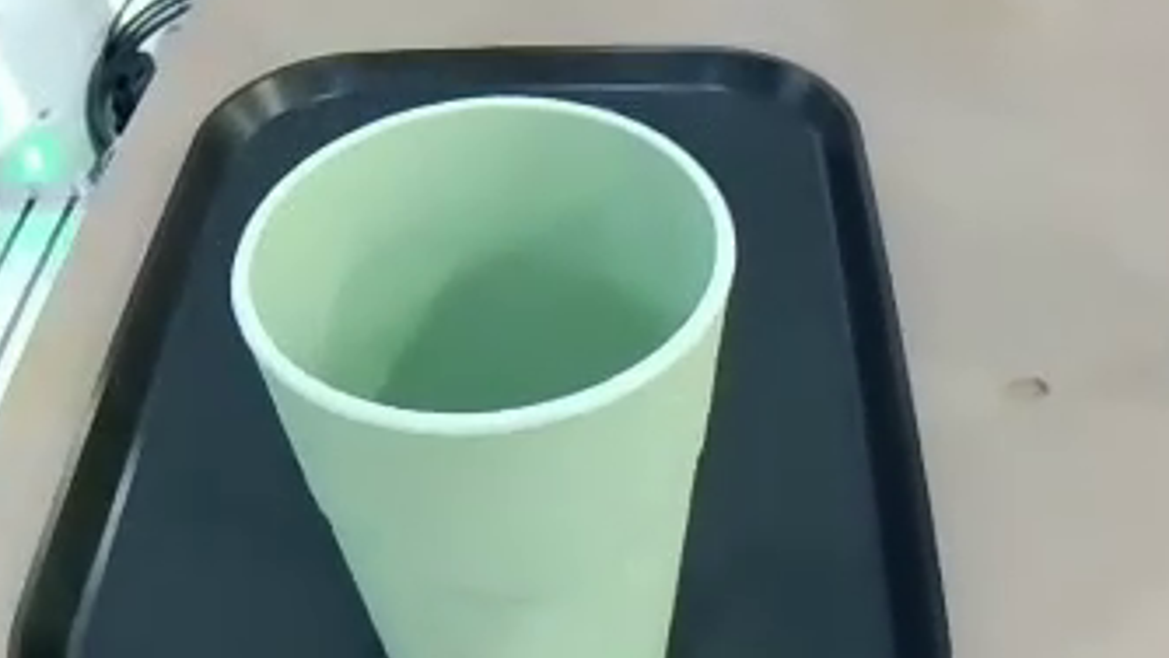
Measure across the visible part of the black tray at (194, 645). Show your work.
Physical size ≈ 26.1 cm
Edges: (85, 444), (918, 444)
Size in pixels = 918 - 85 = 833 px
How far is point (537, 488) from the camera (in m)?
0.202
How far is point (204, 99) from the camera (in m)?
0.524
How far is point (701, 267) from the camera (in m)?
0.218
